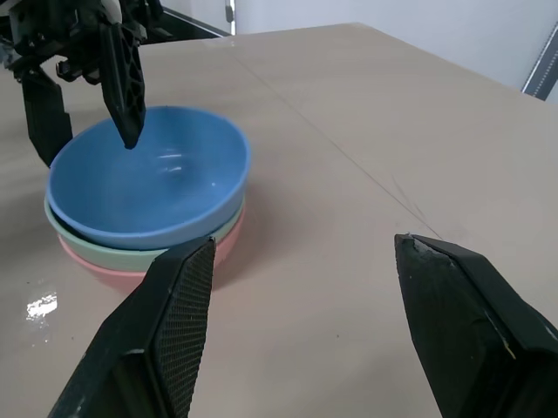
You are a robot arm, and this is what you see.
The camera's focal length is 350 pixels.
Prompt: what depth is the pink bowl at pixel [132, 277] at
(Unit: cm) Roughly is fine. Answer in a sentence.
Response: The estimated depth of the pink bowl at pixel [132, 277] from the camera is 21 centimetres.

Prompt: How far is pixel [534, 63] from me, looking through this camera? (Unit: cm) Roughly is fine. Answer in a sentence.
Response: The camera sees pixel [534, 63] at a depth of 75 centimetres.

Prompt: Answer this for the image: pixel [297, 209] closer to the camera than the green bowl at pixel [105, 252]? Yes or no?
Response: No.

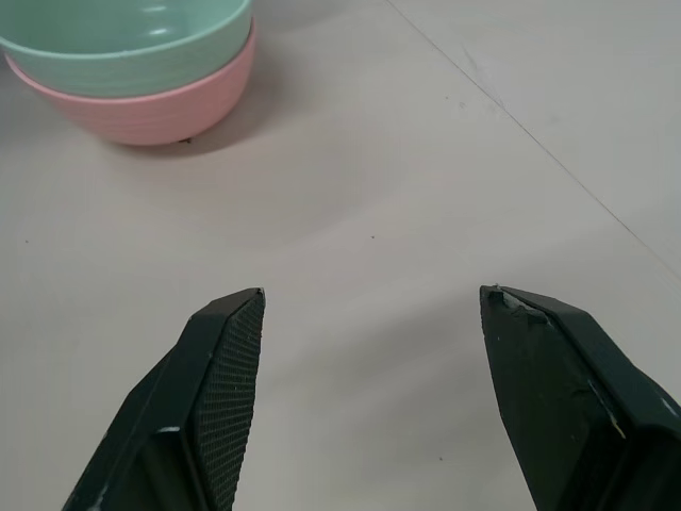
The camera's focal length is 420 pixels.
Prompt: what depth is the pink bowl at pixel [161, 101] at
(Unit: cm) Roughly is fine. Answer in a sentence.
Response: The estimated depth of the pink bowl at pixel [161, 101] from the camera is 21 centimetres.

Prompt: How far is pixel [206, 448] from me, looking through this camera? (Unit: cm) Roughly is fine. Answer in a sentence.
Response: The camera sees pixel [206, 448] at a depth of 6 centimetres.

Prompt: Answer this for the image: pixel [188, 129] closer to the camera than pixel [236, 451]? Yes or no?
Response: No.

